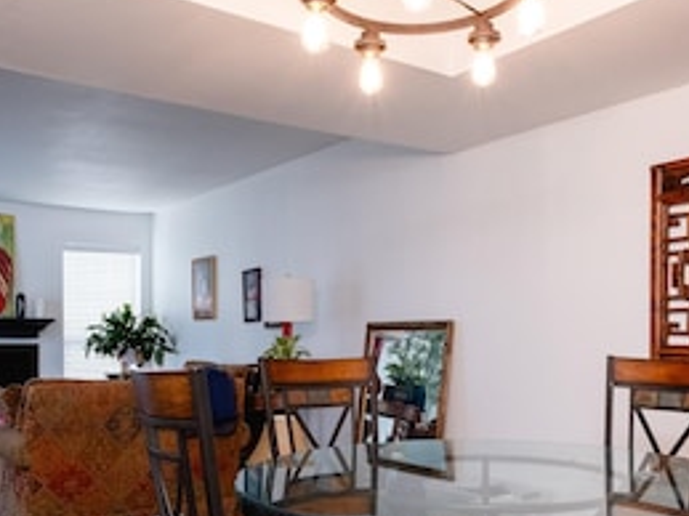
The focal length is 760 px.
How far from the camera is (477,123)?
4150mm

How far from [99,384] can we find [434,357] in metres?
1.98

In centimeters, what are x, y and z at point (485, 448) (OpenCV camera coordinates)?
(56, 76, 291)

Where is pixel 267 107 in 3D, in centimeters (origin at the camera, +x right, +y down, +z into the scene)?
(-37, -70, 382)

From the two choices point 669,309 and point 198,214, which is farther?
point 198,214

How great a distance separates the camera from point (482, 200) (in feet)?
14.9

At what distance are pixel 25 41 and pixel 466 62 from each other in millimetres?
1798

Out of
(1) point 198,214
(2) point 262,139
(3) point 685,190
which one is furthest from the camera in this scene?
(1) point 198,214

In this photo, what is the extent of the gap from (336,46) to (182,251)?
5.31 m

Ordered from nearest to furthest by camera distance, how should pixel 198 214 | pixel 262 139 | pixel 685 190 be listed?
pixel 685 190
pixel 262 139
pixel 198 214

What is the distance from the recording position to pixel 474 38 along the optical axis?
7.61 ft

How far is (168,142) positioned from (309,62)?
110 inches

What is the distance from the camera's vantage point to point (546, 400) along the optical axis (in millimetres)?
3971

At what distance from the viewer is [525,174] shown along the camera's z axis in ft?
14.0

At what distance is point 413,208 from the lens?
5069 mm

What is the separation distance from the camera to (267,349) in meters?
6.35

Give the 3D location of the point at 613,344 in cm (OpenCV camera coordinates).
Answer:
(132, 44, 368)

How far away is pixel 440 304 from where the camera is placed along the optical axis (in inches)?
188

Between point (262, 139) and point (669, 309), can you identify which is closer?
point (669, 309)

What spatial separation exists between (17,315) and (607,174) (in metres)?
6.19

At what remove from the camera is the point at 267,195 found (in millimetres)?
6744

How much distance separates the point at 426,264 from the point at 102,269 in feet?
15.6
